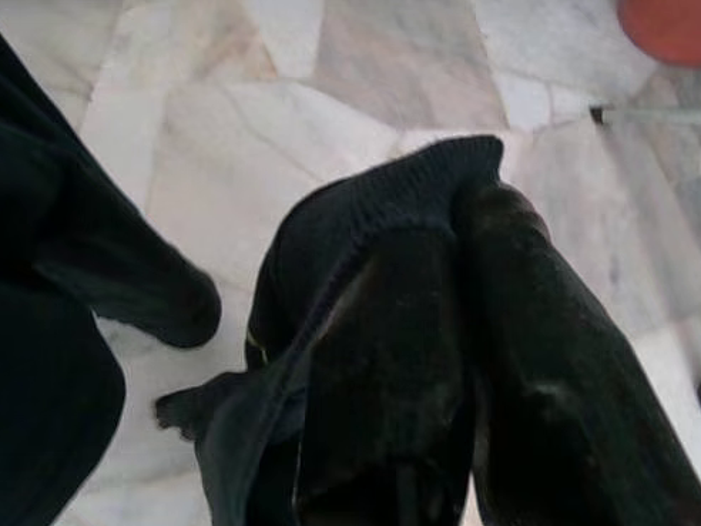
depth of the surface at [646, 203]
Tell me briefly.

The distance between the lens and the surface at [646, 203] is 0.801 m.

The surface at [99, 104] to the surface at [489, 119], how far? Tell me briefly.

From the surface at [99, 104] to the surface at [489, 119] it is 0.557 m.

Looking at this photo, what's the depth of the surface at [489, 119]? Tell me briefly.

In camera coordinates, the surface at [489, 119] has a depth of 0.830 m.

